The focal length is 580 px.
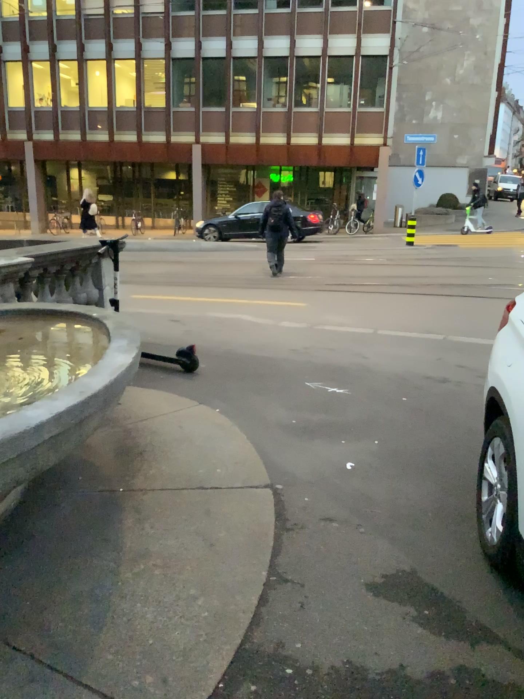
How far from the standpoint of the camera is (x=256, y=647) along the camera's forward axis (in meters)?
2.06

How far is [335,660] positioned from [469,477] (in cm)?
161

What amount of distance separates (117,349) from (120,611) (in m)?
1.20

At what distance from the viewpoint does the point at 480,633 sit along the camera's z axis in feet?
7.07

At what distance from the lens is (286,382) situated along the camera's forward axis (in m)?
4.89

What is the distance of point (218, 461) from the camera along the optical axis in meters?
3.48

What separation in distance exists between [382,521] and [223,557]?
0.83 metres

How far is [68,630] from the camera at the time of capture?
6.89ft

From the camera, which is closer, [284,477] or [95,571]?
[95,571]

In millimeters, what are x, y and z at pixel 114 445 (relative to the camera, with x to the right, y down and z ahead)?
(-905, 639, 3600)

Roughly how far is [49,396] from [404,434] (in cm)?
245

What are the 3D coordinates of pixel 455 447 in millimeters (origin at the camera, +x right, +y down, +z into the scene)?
(1229, 668, 3668)

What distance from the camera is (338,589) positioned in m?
2.37

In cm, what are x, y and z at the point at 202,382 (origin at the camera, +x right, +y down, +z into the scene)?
(-49, 34, 487)

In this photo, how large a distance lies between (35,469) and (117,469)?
112 centimetres

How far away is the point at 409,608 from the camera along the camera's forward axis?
2.27m

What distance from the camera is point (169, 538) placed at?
8.80ft

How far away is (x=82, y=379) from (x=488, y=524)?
190 cm

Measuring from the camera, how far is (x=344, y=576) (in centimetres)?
246
